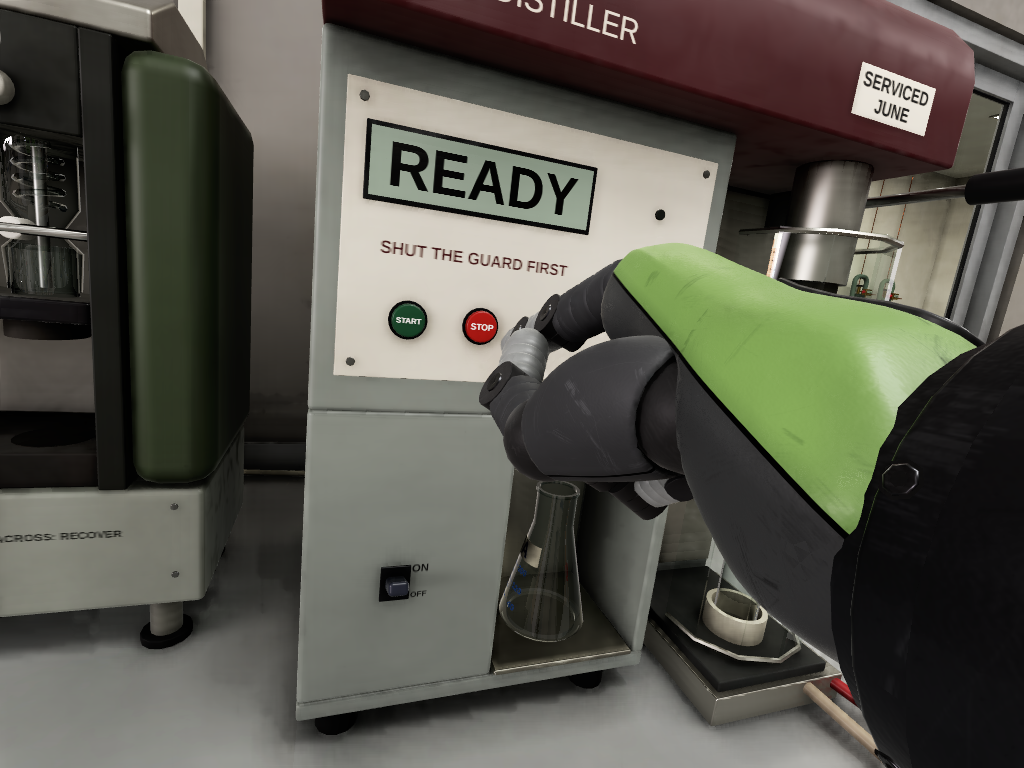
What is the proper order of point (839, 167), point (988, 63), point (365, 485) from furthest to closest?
point (988, 63) → point (839, 167) → point (365, 485)

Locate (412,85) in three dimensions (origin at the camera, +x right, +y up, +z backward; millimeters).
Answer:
(-61, 182, -302)

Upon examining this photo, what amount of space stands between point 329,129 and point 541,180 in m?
0.14

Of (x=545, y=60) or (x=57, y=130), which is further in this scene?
(x=57, y=130)

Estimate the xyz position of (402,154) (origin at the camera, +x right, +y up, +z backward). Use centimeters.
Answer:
(-6.7, 14.1, -30.6)

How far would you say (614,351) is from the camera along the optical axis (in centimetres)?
9.6

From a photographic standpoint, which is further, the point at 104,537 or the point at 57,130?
the point at 104,537

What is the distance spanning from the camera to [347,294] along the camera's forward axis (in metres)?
0.32

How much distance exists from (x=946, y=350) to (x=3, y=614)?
61.6 centimetres

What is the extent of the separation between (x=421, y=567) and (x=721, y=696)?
300 millimetres

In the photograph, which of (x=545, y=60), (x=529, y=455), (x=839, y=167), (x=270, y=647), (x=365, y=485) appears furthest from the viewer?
(x=270, y=647)

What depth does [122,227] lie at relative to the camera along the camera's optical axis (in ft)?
1.27

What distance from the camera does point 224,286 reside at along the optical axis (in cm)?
44.2

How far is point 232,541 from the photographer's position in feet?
2.13

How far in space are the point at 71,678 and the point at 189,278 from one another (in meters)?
0.35

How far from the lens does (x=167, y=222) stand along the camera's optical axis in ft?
1.26

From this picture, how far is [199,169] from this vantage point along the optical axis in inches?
15.24

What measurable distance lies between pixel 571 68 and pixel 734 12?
113 mm

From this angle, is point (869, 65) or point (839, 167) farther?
point (839, 167)

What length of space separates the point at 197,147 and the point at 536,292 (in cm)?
28.6

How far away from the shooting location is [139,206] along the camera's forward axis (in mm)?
379

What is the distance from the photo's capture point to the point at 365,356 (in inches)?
12.88

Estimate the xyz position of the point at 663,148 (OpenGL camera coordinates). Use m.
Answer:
(0.111, 0.172, -0.364)
